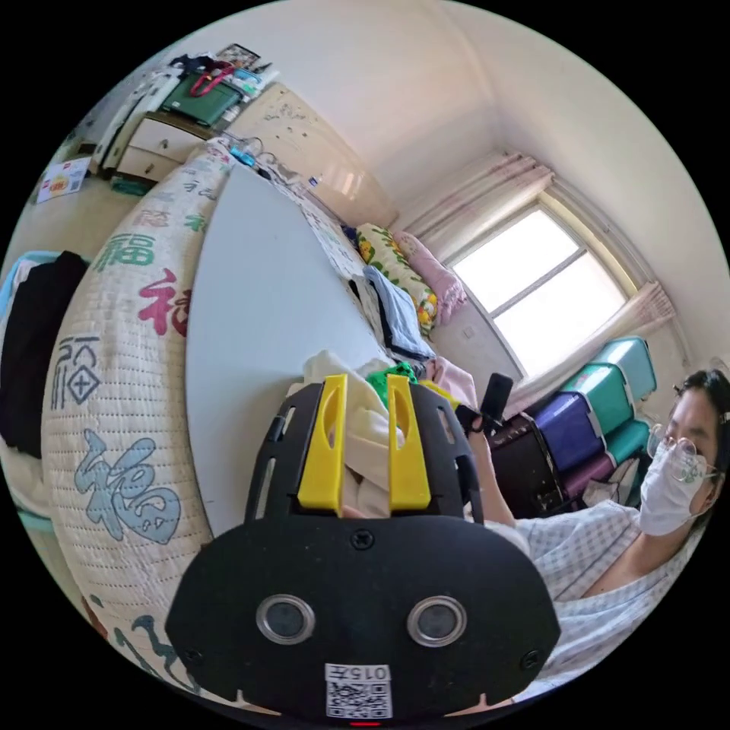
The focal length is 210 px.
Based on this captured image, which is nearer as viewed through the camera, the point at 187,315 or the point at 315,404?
the point at 315,404

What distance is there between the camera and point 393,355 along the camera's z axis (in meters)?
0.63

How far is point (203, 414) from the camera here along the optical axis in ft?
0.44

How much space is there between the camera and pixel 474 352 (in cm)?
163.7

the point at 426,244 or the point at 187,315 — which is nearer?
the point at 187,315

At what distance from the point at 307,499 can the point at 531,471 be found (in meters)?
1.32

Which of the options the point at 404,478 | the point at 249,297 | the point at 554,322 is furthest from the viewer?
the point at 554,322

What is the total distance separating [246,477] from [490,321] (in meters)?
1.93

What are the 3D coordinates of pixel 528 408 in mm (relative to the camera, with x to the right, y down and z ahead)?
(1101, 249, 1204)

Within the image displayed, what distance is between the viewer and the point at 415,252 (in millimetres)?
1469

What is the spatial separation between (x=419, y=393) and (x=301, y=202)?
1.47 meters

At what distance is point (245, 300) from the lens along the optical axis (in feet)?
0.80

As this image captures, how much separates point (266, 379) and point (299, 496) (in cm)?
17.2

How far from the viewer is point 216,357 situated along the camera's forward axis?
6.74 inches

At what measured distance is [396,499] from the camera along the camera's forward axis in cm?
6.1

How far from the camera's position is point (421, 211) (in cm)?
179.0

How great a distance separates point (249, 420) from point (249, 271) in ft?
0.81

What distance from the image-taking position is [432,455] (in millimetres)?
74

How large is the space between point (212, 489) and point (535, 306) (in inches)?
87.53

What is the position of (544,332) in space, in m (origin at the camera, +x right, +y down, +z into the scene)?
(1.523, -0.340, 1.445)

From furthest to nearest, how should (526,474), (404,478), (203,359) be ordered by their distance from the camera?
(526,474) → (203,359) → (404,478)

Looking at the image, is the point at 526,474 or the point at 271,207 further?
the point at 526,474

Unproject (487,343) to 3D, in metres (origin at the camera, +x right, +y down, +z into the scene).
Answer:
(0.993, -0.239, 1.599)
